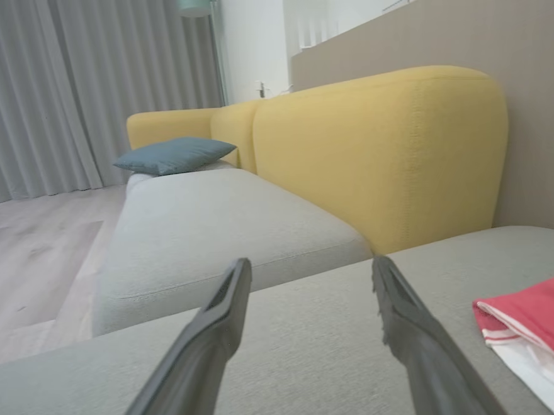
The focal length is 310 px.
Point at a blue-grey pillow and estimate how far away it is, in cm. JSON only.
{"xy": [176, 156], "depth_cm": 151.5}
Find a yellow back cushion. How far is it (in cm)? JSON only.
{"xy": [381, 145], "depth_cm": 65.4}
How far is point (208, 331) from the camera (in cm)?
7.3
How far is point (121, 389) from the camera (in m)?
0.269
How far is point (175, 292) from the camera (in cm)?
52.6
